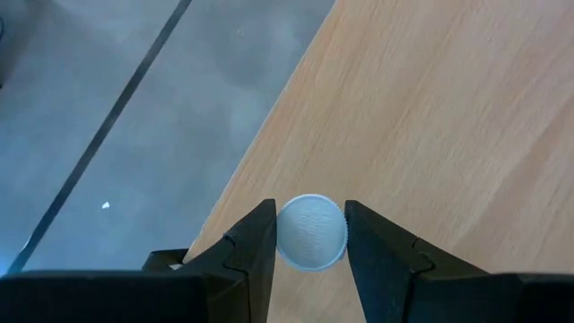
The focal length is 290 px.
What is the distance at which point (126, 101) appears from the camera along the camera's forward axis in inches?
45.70

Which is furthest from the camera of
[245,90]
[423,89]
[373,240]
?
[245,90]

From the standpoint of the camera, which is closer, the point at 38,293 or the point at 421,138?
the point at 38,293

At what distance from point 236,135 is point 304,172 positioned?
86.2 cm

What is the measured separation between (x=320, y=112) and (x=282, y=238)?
3.90 inches

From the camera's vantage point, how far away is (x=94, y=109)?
1.167 meters

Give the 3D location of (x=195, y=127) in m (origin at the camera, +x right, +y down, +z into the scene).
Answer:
(-0.342, -0.131, 1.058)

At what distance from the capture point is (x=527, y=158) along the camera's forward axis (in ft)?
0.476

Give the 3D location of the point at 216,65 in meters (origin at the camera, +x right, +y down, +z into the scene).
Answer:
(-0.272, -0.367, 1.087)

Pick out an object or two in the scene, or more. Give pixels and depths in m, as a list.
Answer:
- tiny bottle (312, 232): 0.102 m

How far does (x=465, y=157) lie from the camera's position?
15.3 cm

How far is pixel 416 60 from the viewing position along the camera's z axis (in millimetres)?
171

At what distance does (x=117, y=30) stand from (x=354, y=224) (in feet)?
4.766

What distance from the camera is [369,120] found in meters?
0.170

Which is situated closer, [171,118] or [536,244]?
[536,244]

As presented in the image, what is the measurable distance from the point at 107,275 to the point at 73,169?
1379mm

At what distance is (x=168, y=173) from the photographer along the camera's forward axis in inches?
41.16

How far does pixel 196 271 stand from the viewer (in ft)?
0.187
